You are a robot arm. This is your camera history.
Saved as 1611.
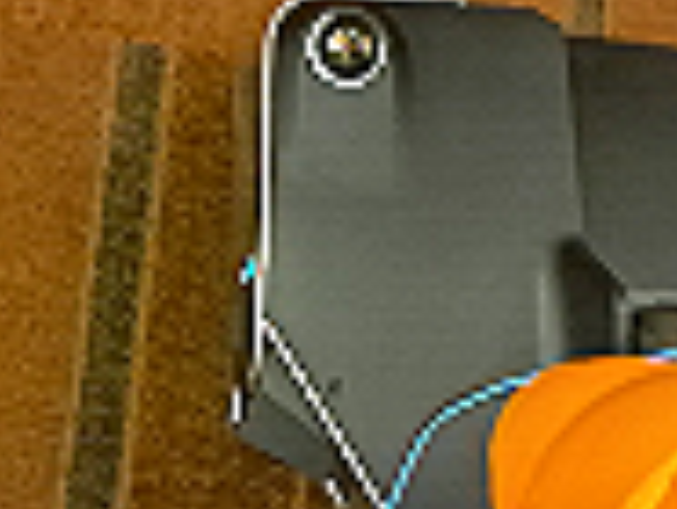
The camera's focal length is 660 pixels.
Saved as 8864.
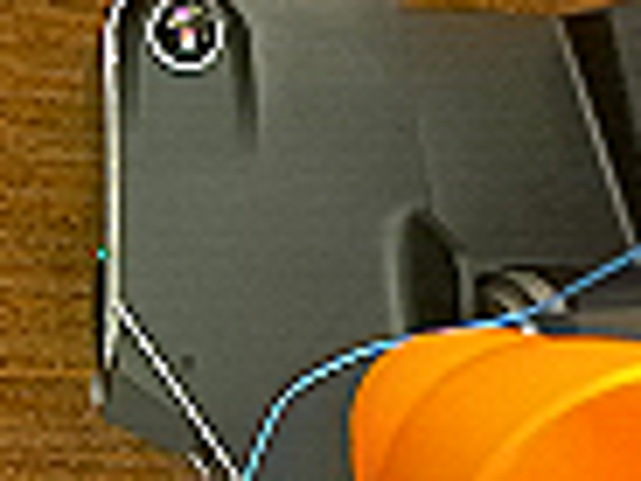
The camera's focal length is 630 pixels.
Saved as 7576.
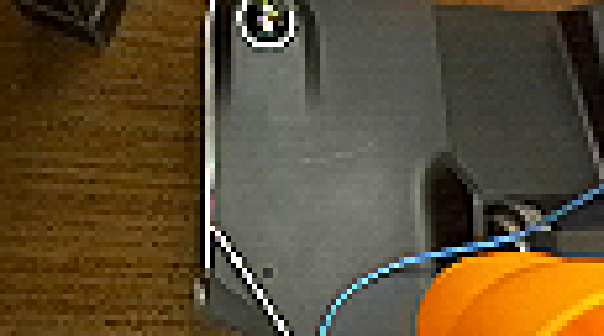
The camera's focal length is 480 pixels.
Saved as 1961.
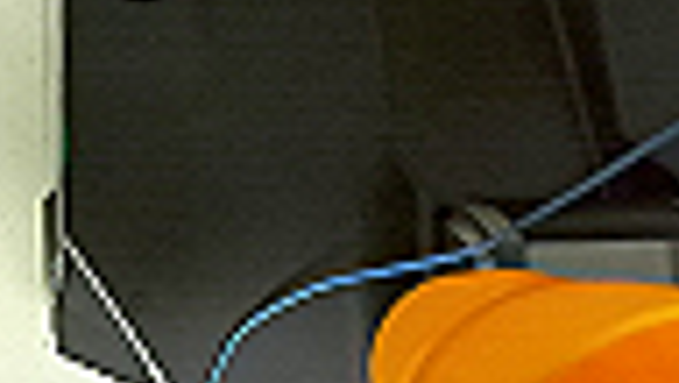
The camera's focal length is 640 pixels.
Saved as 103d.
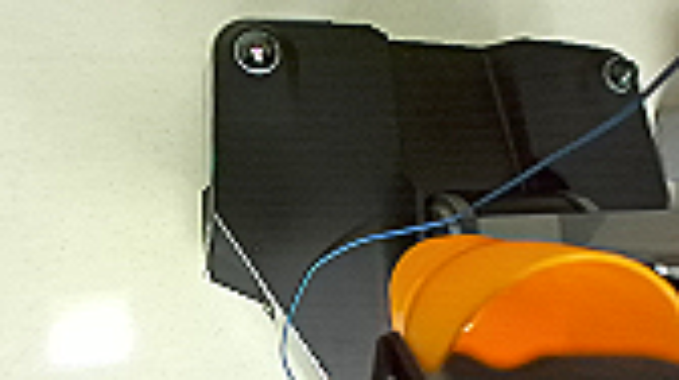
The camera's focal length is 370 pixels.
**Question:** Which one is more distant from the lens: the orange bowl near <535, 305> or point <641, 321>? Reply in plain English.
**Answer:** Between the orange bowl near <535, 305> and point <641, 321>, the more distant from the lens is the orange bowl near <535, 305>.

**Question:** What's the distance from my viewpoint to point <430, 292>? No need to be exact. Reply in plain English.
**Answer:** The distance between the lens and point <430, 292> is 0.18 m.

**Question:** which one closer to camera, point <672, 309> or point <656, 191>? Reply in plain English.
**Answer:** In this photo, of point <672, 309> and point <656, 191>, the one closer to the camera is point <672, 309>.

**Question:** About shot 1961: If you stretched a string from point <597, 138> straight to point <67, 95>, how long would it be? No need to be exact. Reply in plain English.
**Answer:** As the crow flies, point <597, 138> to point <67, 95> is 0.41 m.

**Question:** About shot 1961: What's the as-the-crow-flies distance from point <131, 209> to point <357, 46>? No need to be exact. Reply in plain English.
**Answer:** Going straight from point <131, 209> to point <357, 46> covers 0.20 m.

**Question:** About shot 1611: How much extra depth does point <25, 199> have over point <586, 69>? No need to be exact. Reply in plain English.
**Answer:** The additional distance from the camera to point <25, 199>, beyond point <586, 69>, is 0.17 m.

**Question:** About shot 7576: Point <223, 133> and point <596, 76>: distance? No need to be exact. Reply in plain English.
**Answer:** Point <223, 133> and point <596, 76> are 0.42 m apart.

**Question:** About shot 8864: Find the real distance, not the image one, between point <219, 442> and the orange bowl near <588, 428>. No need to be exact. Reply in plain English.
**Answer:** From point <219, 442> to the orange bowl near <588, 428> it is 0.26 m.

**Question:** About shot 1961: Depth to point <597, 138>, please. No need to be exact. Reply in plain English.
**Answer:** Looking through the camera, point <597, 138> is about 0.54 m away.

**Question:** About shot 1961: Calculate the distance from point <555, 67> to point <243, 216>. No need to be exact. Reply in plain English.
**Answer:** The estimated distance from point <243, 216> to point <555, 67> is 0.31 m.

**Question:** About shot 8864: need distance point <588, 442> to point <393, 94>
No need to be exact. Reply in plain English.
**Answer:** Point <588, 442> and point <393, 94> are 0.35 m apart.

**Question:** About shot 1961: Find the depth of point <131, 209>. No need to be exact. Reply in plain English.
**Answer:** Along the camera's viewing axis, point <131, 209> is 0.40 m out.

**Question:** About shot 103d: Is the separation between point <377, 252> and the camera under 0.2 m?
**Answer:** Nope.

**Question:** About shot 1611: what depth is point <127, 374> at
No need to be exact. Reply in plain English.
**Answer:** Measured from the camera, point <127, 374> is 0.69 m away.

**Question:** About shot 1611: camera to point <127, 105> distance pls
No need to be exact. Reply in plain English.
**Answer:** From the look of it, point <127, 105> is 0.73 m from the camera.

